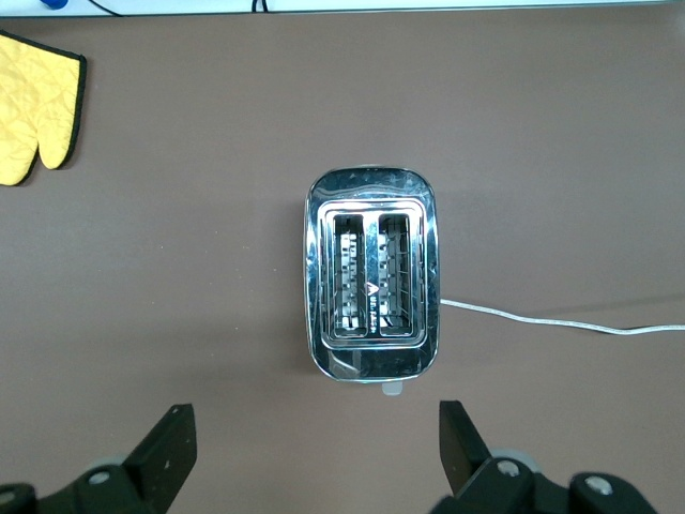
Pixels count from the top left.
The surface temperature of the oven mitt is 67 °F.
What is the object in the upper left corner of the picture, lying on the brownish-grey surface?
It is a yellow oven mitt with dark edging.
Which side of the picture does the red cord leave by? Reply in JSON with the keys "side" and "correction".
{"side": "right", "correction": "The cord is white, not red."}
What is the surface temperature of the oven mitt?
67 °F
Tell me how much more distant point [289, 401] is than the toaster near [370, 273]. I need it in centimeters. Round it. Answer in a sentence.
The depth gap between the toaster near [370, 273] and the farther point [289, 401] is 18 centimetres.
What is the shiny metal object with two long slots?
A toaster
